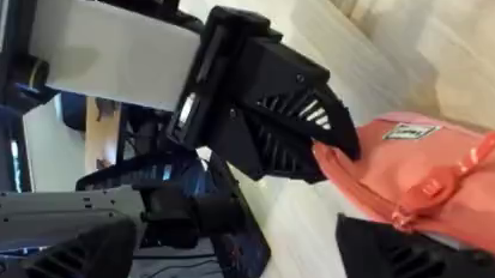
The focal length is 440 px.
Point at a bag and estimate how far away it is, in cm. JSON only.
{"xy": [440, 180], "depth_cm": 23.2}
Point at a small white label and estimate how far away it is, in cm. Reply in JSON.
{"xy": [405, 131], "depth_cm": 29.5}
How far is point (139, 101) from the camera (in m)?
0.30
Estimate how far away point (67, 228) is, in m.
0.48
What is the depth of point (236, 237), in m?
0.63
